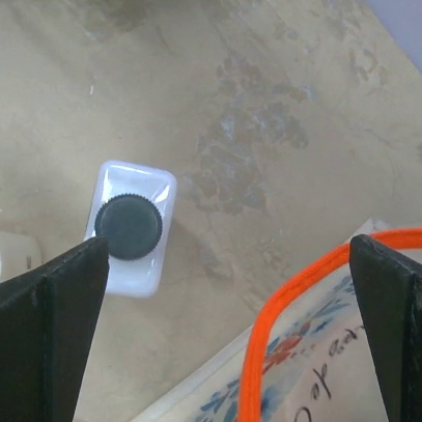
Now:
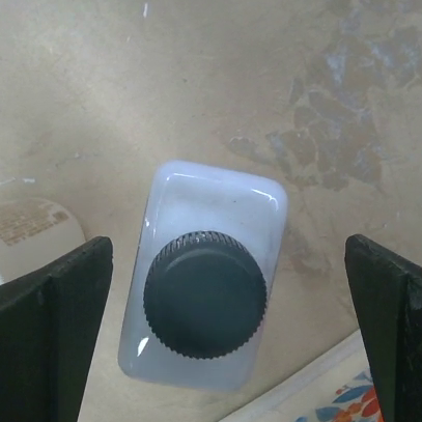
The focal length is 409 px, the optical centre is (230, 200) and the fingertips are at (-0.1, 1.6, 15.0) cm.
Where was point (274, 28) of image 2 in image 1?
[183, 103]
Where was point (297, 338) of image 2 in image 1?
[210, 331]
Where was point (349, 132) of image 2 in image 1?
[241, 172]
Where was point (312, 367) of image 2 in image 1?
[222, 353]
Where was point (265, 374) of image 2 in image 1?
[187, 361]
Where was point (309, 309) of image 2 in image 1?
[219, 306]
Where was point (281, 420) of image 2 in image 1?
[201, 398]
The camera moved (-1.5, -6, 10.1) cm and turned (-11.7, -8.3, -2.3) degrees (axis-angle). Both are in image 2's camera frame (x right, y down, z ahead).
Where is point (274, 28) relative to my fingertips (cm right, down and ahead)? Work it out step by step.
In image 1: (183, 103)
Lens distortion: small
With the camera's turn undone = (183, 103) rotated by (11.7, 8.3, 2.3) degrees = (247, 9)
Parallax in x = 247 − 274 = -27 px
Pixels from centre = 247 − 230 = 17 px
Depth = (focal length × move right − pixels from centre × move ahead) / parallax = (409 × (-1.5) − 17 × 10.1) / (-27) = (-613.5 − 171.7) / (-27) = -785.2 / (-27) = 29.1 cm
Right of the camera = (x − centre x) × depth / focal length = (274 − 230) × 29.1 / 409 = 3.1 cm
Down from the camera = (y − centre y) × depth / focal length = (28 − 200) × 29.1 / 409 = -12.2 cm
Offset = (right, down, depth) − fingertips = (3.1, -12.2, 29.1) − (-0.1, 1.6, 15.0) = (3.2, -13.8, 14.1) cm
Would the fingertips close on that exact spot? no
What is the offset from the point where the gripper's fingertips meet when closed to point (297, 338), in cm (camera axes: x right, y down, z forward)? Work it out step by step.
In image 1: (210, 331)
Lens distortion: small
With the camera's turn undone = (210, 331) rotated by (11.7, 8.3, 2.3) degrees = (266, 244)
Parallax in y = 244 − 338 = -94 px
Pixels from centre = 244 − 200 = 44 px
Depth = (focal length × move down − pixels from centre × move ahead) / parallax = (409 × (-6) − 44 × 10.1) / (-94) = (-2454 − 444.4) / (-94) = -2898.4 / (-94) = 30.8 cm
Right of the camera = (x − centre x) × depth / focal length = (297 − 230) × 30.8 / 409 = 5.0 cm
Down from the camera = (y − centre y) × depth / focal length = (338 − 200) × 30.8 / 409 = 10.4 cm
Offset = (right, down, depth) − fingertips = (5.0, 10.4, 30.8) − (-0.1, 1.6, 15.0) = (5.1, 8.8, 15.8) cm
Would the fingertips close on that exact spot? no
